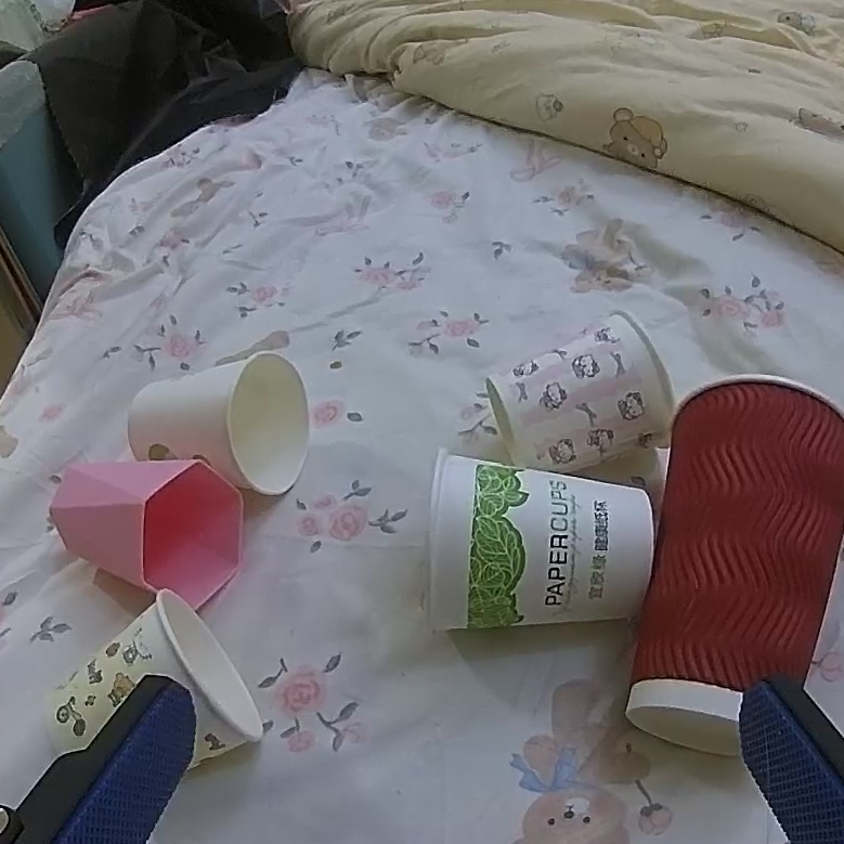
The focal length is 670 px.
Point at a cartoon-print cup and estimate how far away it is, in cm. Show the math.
Position in the image: (592, 399)
Edge pixels: (506, 444), (663, 366)
Size in pixels = sqrt((663 - 506)**2 + (444 - 366)**2) = 175 px
Real size ~ 7.7 cm
Depth = focal length * real size / size in pixels = 670 * 7.7 / 175 = 29.5 cm
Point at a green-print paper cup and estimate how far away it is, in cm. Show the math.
Position in the image: (526, 545)
Edge pixels: (429, 540), (652, 549)
Size in pixels = sqrt((652 - 429)**2 + (549 - 540)**2) = 223 px
Real size ~ 8.2 cm
Depth = focal length * real size / size in pixels = 670 * 8.2 / 223 = 24.6 cm
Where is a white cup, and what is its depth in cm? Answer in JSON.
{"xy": [243, 418], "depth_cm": 30.5}
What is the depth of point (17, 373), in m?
0.42
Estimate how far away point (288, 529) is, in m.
0.32
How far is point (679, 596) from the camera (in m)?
0.23
